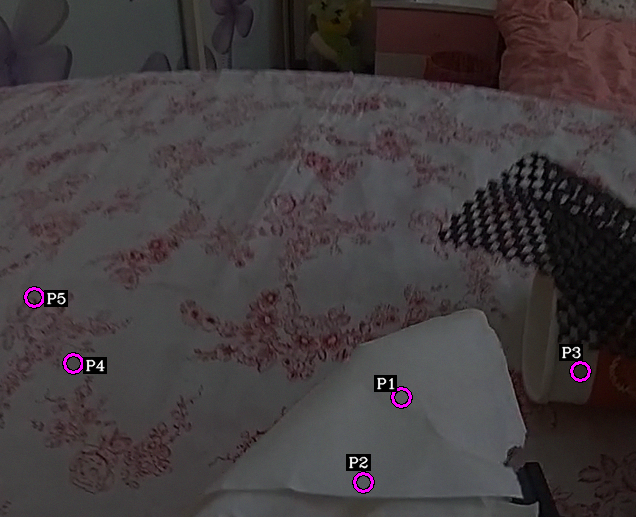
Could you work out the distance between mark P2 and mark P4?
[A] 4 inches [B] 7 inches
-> B
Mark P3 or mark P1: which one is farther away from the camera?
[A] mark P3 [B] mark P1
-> A
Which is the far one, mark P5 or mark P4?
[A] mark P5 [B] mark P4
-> A
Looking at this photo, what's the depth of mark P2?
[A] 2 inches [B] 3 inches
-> B
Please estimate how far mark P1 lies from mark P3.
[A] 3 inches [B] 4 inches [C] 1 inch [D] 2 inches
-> B
